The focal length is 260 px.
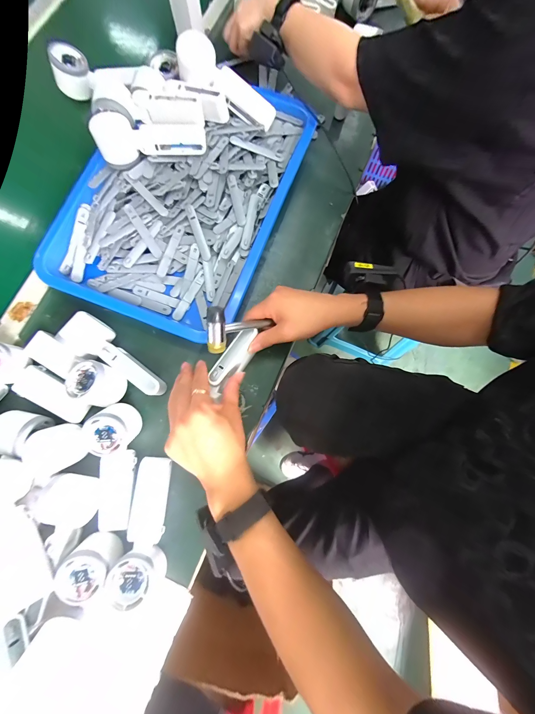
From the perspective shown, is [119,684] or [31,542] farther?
[119,684]

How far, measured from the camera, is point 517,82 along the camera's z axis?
276 mm

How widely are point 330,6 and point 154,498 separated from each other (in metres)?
0.960

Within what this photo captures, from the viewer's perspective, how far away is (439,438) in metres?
0.344

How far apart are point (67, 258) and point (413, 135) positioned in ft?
1.837

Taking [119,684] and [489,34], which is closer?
[489,34]

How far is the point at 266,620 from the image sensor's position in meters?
0.243

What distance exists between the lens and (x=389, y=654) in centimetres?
103.0

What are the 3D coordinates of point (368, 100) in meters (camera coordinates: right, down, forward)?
(0.144, -0.366, 0.371)

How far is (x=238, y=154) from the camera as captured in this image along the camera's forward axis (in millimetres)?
450

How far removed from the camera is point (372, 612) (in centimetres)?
111.8

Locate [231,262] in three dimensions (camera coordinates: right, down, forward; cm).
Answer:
(-5.9, -15.3, 42.2)

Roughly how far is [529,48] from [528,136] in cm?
9.1

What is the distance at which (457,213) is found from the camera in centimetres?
43.8

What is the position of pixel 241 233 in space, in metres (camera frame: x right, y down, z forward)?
(-0.042, -0.200, 0.423)

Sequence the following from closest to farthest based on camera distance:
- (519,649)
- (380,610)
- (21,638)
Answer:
1. (519,649)
2. (21,638)
3. (380,610)

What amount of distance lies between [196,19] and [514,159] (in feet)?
2.103

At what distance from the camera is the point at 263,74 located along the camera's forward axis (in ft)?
1.691

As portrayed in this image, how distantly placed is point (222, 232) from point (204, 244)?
0.120ft

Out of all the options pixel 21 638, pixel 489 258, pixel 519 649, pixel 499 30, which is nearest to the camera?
pixel 519 649

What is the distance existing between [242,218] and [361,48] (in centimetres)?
26.1

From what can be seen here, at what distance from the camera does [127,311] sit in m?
0.390

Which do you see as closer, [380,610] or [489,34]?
[489,34]
